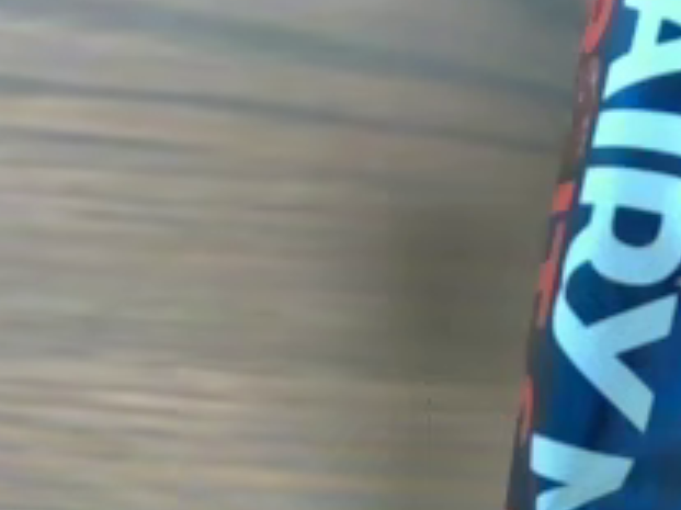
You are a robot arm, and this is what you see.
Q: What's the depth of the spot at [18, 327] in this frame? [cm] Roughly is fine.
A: Maybe 24 cm.
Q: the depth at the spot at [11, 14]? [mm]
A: Roughly 266 mm from the viewpoint.
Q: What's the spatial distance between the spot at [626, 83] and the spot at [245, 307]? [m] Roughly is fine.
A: The distance is about 0.17 m.
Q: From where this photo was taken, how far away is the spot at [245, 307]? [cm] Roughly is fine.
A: That's 24 cm.
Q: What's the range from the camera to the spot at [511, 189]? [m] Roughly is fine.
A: I'd estimate 0.24 m.
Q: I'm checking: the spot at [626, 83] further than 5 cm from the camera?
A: Yep.
